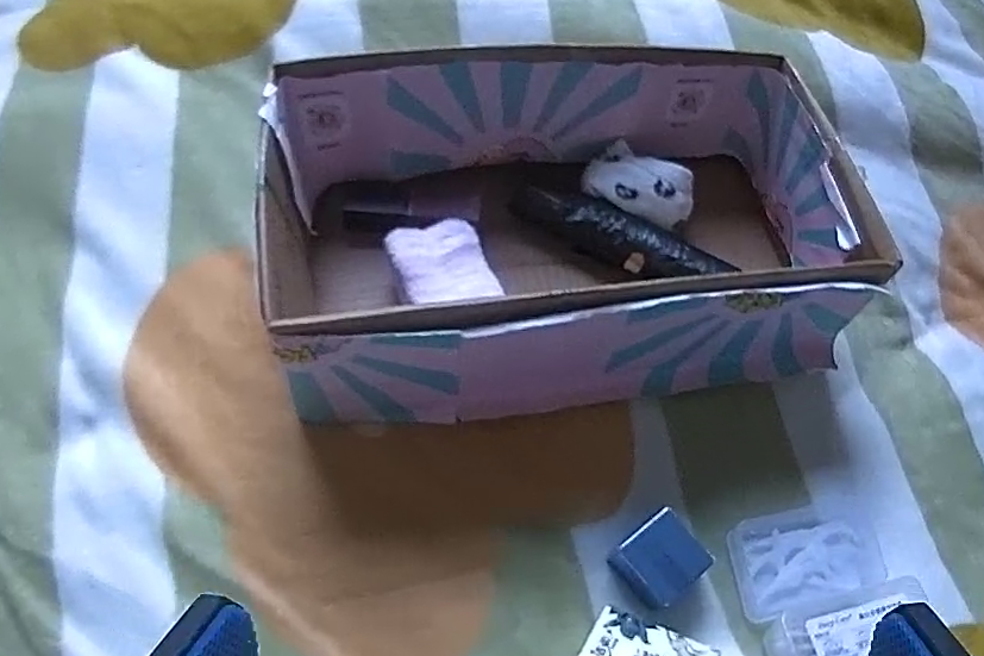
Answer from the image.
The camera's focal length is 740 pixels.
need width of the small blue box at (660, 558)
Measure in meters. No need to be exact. 0.04 m.
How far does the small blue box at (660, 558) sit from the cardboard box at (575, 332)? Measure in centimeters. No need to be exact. 12 cm.
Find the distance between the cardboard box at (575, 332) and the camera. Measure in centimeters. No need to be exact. 33 cm.
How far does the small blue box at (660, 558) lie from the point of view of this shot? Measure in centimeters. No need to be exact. 35 cm.
